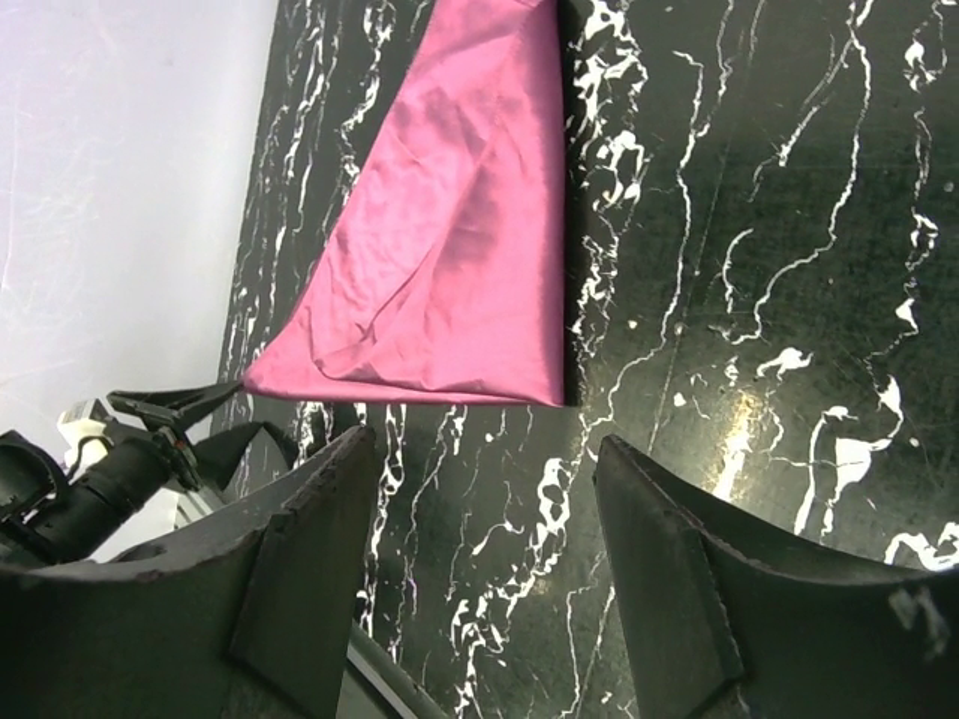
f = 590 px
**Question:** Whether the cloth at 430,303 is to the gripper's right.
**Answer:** No

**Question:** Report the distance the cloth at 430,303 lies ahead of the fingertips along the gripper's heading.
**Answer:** Approximately 22.0 cm.

